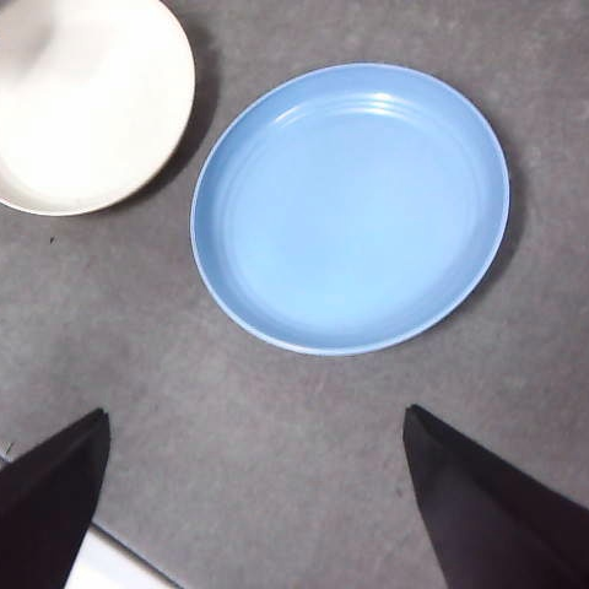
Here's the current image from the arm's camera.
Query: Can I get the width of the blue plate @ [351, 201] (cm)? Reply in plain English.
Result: 19.7 centimetres, roughly.
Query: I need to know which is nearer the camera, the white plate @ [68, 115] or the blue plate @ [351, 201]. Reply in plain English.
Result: Going with the blue plate.
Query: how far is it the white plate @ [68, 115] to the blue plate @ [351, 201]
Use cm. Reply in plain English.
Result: I'd say 26.1 centimetres.
